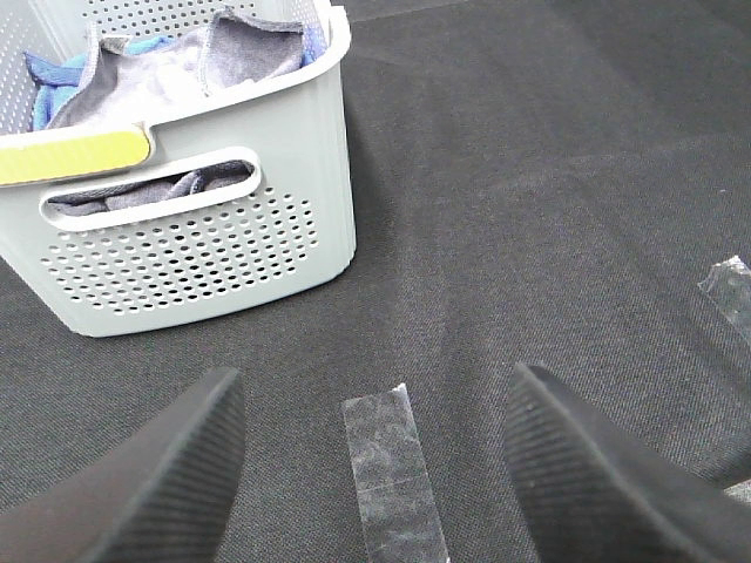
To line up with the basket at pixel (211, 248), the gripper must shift left.
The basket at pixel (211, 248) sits 37.6 centimeters from the camera.
